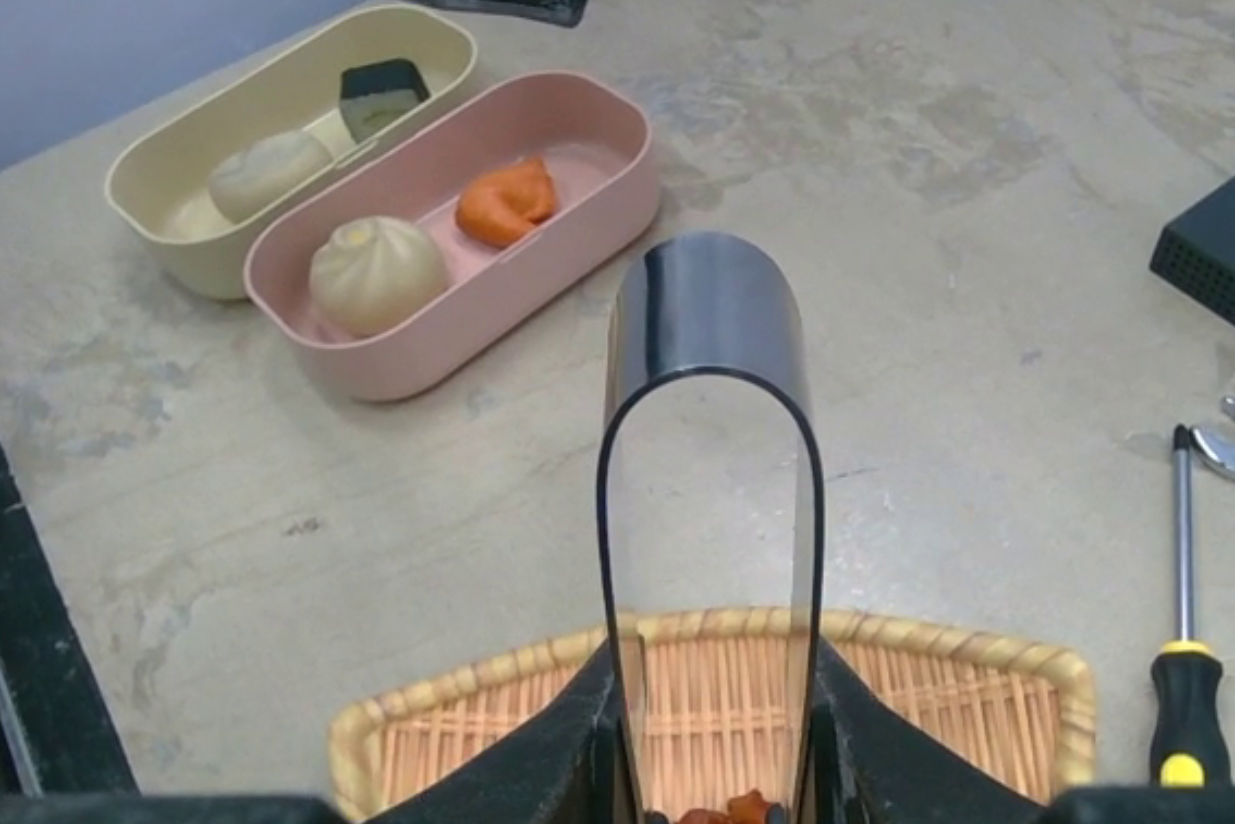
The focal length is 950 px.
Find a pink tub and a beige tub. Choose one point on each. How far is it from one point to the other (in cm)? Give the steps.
Pink tub: pixel (554, 116), depth ≈ 47.3 cm
Beige tub: pixel (286, 97), depth ≈ 50.0 cm
Difference across the image ≈ 15.0 cm
Depth difference = 50.0 - 47.3 = 2.7 cm
Distance = √(difference across the image² + depth difference²) = √(15.0² + 2.7²) = 15.2 cm
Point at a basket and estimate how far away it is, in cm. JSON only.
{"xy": [992, 689], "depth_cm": 28.7}
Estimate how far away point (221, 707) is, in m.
0.341
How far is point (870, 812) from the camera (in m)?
0.074
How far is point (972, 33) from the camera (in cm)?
51.9
